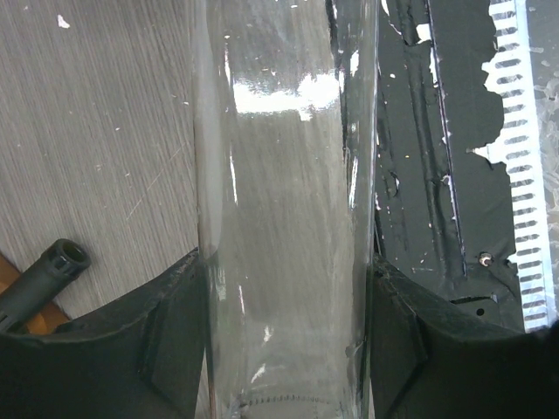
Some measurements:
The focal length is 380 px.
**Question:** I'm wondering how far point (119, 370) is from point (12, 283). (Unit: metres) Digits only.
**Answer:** 0.268

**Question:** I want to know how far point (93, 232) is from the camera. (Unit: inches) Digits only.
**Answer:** 11.9

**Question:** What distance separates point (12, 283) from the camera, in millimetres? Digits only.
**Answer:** 274

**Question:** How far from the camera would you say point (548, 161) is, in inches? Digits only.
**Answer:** 10.8

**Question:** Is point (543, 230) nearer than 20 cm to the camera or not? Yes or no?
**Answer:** no

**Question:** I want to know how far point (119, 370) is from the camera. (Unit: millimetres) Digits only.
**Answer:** 64

